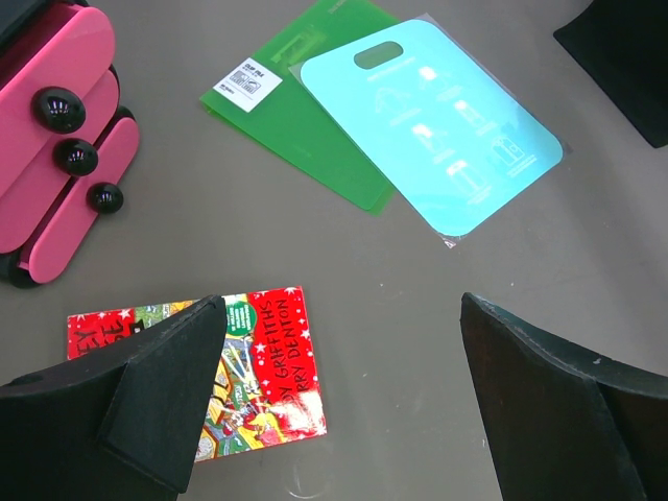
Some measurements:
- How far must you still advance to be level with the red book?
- 4 centimetres
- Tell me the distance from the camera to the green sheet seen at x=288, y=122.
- 49 centimetres
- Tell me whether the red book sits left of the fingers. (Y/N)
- Y
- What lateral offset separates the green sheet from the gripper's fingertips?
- 7 centimetres left
